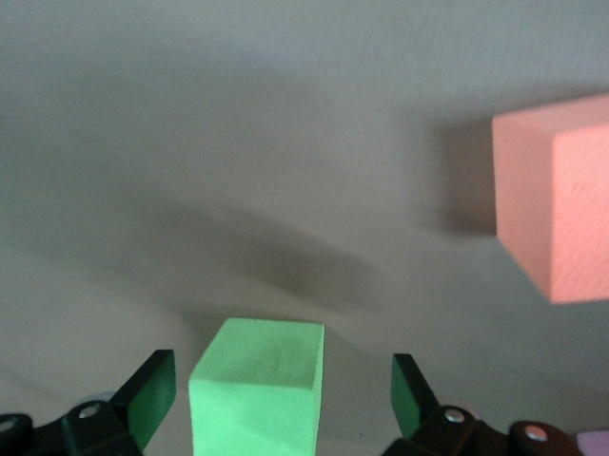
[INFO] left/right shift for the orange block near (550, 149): 8.5 centimetres right
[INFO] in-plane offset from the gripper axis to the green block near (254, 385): 1.2 centimetres left, 0.3 centimetres down
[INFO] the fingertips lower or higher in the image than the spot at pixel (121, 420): higher
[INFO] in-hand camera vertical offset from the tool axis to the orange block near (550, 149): 9.2 centimetres up
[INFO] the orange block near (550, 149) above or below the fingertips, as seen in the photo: above
